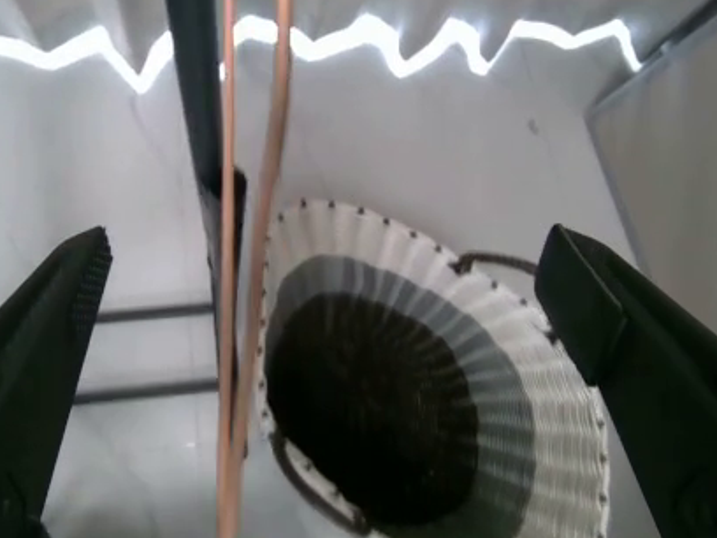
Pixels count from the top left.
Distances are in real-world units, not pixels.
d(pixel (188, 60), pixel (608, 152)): 1.25 meters
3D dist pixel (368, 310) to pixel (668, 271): 0.65 meters
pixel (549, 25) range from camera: 1.34 meters
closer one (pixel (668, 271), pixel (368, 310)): pixel (368, 310)
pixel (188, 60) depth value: 0.24 meters
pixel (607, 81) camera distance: 1.40 meters
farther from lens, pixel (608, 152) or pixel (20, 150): pixel (608, 152)
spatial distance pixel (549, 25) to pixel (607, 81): 0.19 meters
